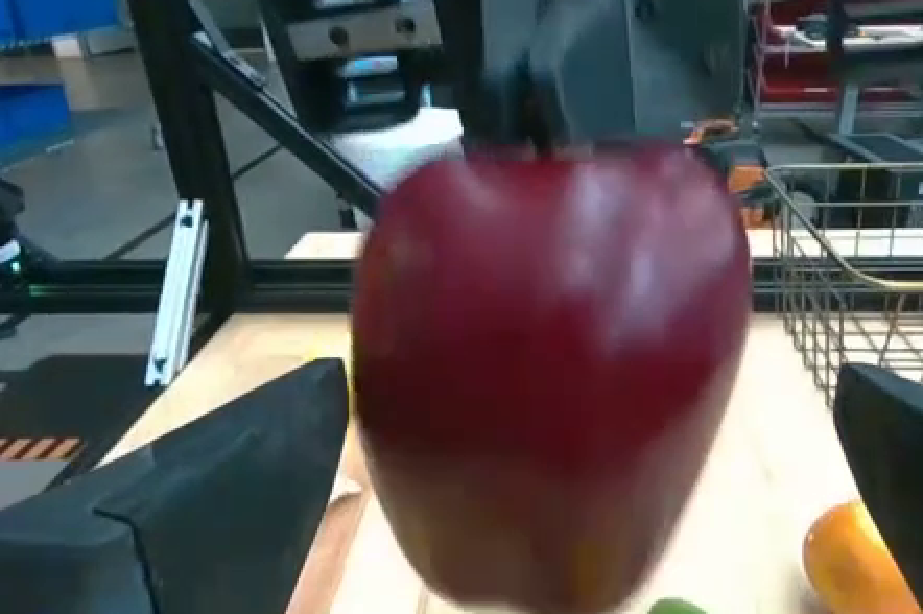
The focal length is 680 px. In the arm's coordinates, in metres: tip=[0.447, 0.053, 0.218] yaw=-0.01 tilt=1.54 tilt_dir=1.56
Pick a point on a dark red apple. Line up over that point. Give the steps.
Dark red apple: pixel (552, 293)
Where the gripper would land: (602, 388)
Offset right in the picture ≈ -0.007 m
Offset up in the picture ≈ -0.012 m (measured parallel to the ground, though from here the point appears above the landing spot)
Picture right, in the arm's axes = (cos(yaw), sin(yaw)) = (cos(-0.01), sin(-0.01)) = (1.000, -0.010)
Picture up, in the arm's axes = (-sin(yaw), cos(yaw)) = (0.010, 1.000)
Move = offset right × picture right + offset up × picture up = -0.007 × (1.000, -0.010) + (-0.012) × (0.010, 1.000) = (-0.007, -0.012) m
New position = tip + move = (0.447, 0.053) + (-0.007, -0.012) = (0.440, 0.041) m
Distance to move = √((-0.007)² + (-0.012)²) = 0.014 m
Already lined up (within 0.02 m)? 0.014 < 0.02, so yes
